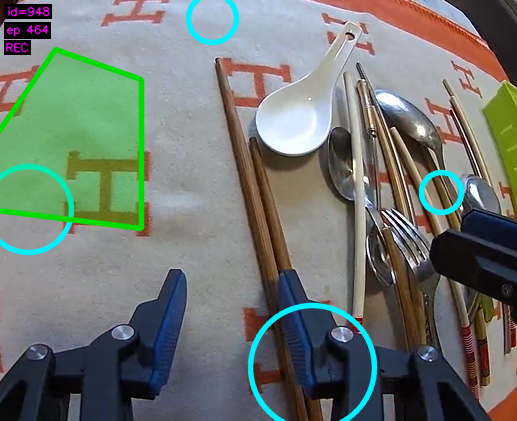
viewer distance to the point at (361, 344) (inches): 2.9
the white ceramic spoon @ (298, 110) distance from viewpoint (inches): 6.4
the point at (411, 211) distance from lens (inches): 6.5
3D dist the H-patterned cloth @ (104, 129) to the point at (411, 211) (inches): 7.3
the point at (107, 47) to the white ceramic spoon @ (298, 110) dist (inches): 5.2
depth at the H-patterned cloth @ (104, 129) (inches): 5.4
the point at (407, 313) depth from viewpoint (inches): 5.5
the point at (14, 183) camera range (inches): 4.6
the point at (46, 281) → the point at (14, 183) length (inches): 2.3
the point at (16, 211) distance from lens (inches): 4.5
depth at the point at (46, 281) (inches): 4.3
